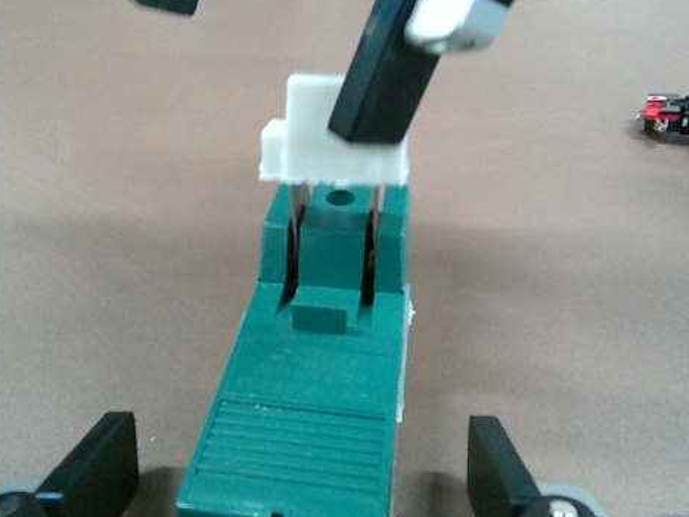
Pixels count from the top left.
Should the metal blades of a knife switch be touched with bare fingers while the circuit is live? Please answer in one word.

No

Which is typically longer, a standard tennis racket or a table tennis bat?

A standard tennis racket is typically longer than a table tennis bat.

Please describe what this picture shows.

A device with a ridged body and a pale upper part stands on a plain brownish surface among dark gripper parts, with a small item near the right edge.

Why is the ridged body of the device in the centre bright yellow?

It is green, not yellow.

Need to know how much deeper the surface at x=446, y=269 is than the load switch at x=313, y=389. Answer in cm.

approximately 9 centimetres

Depth order question: does the surface at x=95, y=256 come after the surface at x=400, y=225 going away from the camera? Yes or no?

yes

